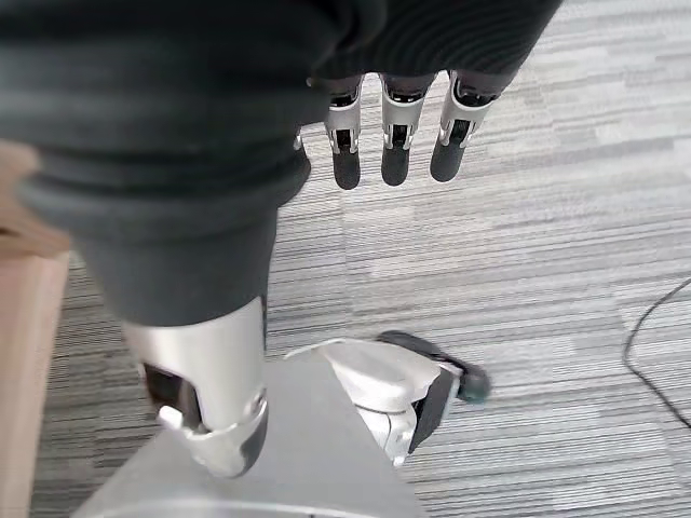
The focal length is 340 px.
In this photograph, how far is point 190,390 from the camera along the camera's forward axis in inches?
2.75

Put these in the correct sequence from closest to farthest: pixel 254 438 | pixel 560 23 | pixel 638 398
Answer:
1. pixel 254 438
2. pixel 638 398
3. pixel 560 23

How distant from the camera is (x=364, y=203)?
0.623 metres

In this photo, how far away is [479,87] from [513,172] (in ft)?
1.858

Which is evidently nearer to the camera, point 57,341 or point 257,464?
point 257,464

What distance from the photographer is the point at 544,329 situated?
52.4 centimetres

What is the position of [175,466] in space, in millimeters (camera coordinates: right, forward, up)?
(-48, 107, -59)

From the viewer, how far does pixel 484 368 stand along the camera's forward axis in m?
0.518

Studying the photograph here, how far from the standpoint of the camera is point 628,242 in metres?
0.543

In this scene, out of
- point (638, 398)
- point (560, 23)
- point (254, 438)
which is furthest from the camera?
point (560, 23)

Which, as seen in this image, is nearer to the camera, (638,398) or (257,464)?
(257,464)

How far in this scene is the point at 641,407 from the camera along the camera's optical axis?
19.31 inches

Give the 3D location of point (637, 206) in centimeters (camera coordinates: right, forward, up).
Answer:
(50.5, 55.6, 11.5)

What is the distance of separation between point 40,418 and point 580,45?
122.1 cm

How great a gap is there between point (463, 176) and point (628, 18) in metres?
0.488

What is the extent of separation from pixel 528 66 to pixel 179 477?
84.6 cm

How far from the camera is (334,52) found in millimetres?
61

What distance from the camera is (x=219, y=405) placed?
0.243 feet

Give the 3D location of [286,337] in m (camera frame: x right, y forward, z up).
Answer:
(-0.071, 0.570, -0.102)

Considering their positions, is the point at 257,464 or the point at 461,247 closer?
the point at 257,464

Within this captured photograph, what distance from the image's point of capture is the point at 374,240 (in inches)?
23.60

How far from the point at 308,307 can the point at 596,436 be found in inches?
18.42

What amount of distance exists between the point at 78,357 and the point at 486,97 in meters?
0.740
